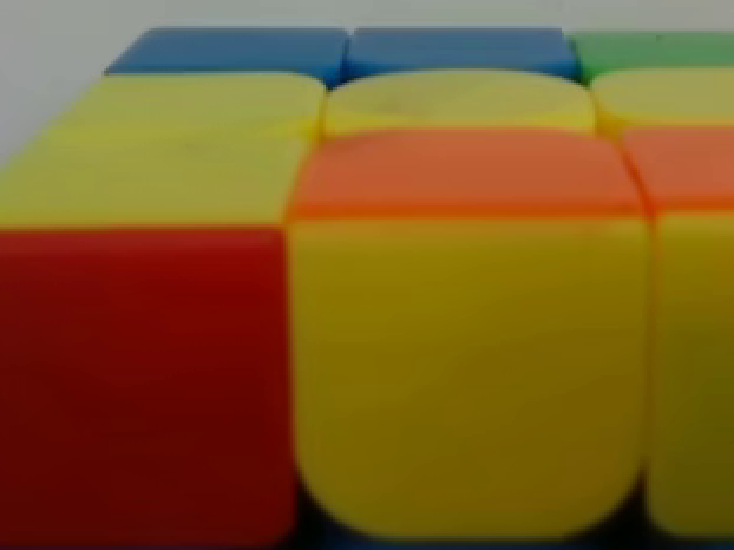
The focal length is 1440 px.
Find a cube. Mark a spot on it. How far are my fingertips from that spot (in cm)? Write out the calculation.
Where the fingertips would meet: at (461, 486), depth ≈ 12.0 cm
Cube: at (466, 260), depth ≈ 7.2 cm
Forward = object depth − fingertip depth = 7.2 − 12.0 = -4.8 cm
Right of the fingertips ≈ -0.1 cm
Down from the fingertips ≈ -2.2 cm
Total distance = √(forward² + right² + down²) = √((-4.8)² + (-0.1)² + (-2.2)²) = 5.3 cm
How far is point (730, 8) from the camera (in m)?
0.172
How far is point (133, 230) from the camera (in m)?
0.072
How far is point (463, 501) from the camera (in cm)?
7.5
